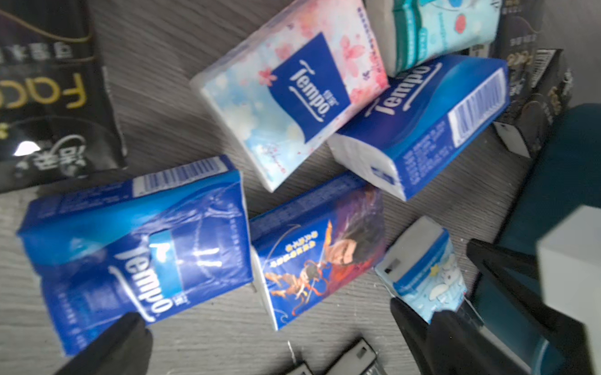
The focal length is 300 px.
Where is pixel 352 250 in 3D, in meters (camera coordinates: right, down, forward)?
(0.027, 0.030, 0.164)

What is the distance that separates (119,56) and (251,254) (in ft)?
0.306

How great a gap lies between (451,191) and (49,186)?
252 mm

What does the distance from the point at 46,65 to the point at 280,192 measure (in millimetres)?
110

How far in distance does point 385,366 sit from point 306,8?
0.278m

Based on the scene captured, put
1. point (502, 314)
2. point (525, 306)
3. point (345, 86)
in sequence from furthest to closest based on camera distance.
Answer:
point (502, 314)
point (525, 306)
point (345, 86)

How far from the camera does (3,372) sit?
0.124 metres

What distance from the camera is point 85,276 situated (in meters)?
0.100

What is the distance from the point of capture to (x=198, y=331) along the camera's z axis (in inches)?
6.59

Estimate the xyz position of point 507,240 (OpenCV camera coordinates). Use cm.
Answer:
(18.6, 4.3, 29.2)

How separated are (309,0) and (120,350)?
12.8 cm

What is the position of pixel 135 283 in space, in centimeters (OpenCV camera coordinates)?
(-6.0, 3.3, 11.0)

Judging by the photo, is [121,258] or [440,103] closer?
[121,258]

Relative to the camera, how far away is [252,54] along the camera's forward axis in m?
0.106

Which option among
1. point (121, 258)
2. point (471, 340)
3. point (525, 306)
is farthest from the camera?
point (525, 306)

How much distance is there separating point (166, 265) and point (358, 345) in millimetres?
178

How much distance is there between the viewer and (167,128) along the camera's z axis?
123 mm

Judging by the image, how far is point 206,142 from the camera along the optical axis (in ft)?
0.439

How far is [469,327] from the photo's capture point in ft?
0.260

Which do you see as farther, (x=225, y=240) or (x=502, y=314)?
(x=502, y=314)

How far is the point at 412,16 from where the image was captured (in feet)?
0.440

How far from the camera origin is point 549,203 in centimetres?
26.4
